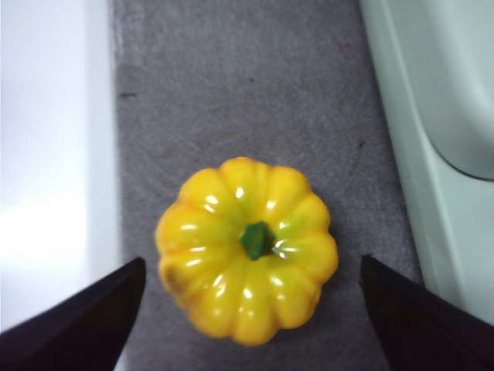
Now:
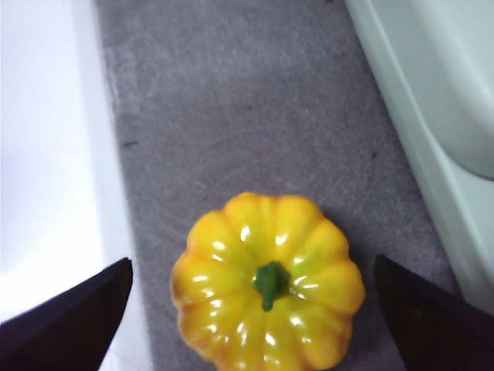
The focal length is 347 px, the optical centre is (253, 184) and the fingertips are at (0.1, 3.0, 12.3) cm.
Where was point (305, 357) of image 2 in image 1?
[276, 313]
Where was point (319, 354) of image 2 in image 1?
[290, 312]
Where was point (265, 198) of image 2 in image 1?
[261, 164]
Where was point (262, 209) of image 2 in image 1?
[258, 173]
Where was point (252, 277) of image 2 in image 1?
[239, 233]
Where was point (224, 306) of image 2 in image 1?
[208, 255]
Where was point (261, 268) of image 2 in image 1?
[250, 226]
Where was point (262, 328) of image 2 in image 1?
[241, 280]
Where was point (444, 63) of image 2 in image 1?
[446, 63]
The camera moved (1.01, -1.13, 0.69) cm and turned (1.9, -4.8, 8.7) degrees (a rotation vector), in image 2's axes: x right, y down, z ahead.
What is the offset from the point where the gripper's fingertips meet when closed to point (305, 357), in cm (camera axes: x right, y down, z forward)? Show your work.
Match in image 1: (276, 313)
Lens distortion: small
Without the rotation = (276, 313) rotated by (-1.9, 4.8, -8.7) degrees = (327, 320)
Parallax in y = 320 − 357 = -37 px
Pixels from centre = 320 − 184 = 136 px
Depth = (focal length × move down − pixels from centre × move ahead) / parallax = (347 × (-1.13) − 136 × 0.69) / (-37) = (-392.11 − 93.84) / (-37) = -485.95 / (-37) = 13.1 cm
Right of the camera = (x − centre x) × depth / focal length = (305 − 253) × 13.1 / 347 = 2.0 cm
Down from the camera = (y − centre y) × depth / focal length = (357 − 184) × 13.1 / 347 = 6.5 cm
From the fingertips = (right, down, depth) − fingertips = (2.0, 6.5, 13.1) − (0.1, 3.0, 12.3) = (1.9, 3.5, 0.8) cm
Between the fingers? no
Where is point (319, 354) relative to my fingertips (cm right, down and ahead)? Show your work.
Match in image 1: (290, 312)
Lens distortion: small
Without the rotation = (290, 312) rotated by (-1.9, 4.8, -8.7) degrees = (341, 318)
Parallax in y = 318 − 354 = -36 px
Pixels from centre = 318 − 184 = 134 px
Depth = (focal length × move down − pixels from centre × move ahead) / parallax = (347 × (-1.13) − 134 × 0.69) / (-36) = (-392.11 − 92.46) / (-36) = -484.57 / (-36) = 13.5 cm
Right of the camera = (x − centre x) × depth / focal length = (319 − 253) × 13.5 / 347 = 2.6 cm
Down from the camera = (y − centre y) × depth / focal length = (354 − 184) × 13.5 / 347 = 6.6 cm
From the fingertips = (right, down, depth) − fingertips = (2.6, 6.6, 13.5) − (0.1, 3.0, 12.3) = (2.5, 3.6, 1.2) cm
Between the fingers? no
